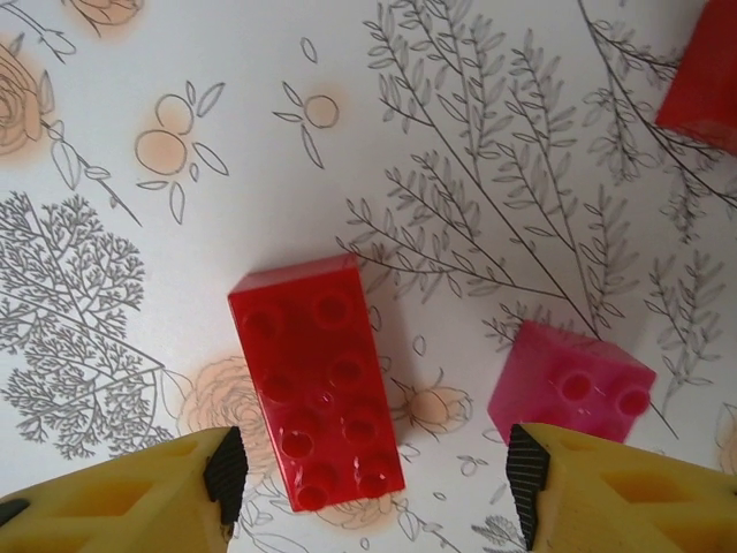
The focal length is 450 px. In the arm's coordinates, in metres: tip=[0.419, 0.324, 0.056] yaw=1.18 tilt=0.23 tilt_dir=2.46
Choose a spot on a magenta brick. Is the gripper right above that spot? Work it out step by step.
Magenta brick: at (564, 379)
Where the gripper would land: (370, 401)
Error right in the image ≈ 0.047 m
Error up in the image ≈ 0.006 m
Image right, in the arm's axes = (cos(yaw), sin(yaw)) = (cos(1.18), sin(1.18)) = (0.381, 0.925)
Image up, in the arm's axes = (-sin(yaw), cos(yaw)) = (-0.925, 0.381)
Move = error right × image right + error up × image up = 0.047 × (0.381, 0.925) + 0.006 × (-0.925, 0.381) = (0.012, 0.046) m
New position = tip + move = (0.419, 0.324) + (0.012, 0.046) = (0.431, 0.370) m
Distance to move = √(0.012² + 0.046²) = 0.048 m
Lined up (within 0.02 m)? 0.048 ≥ 0.02, so no
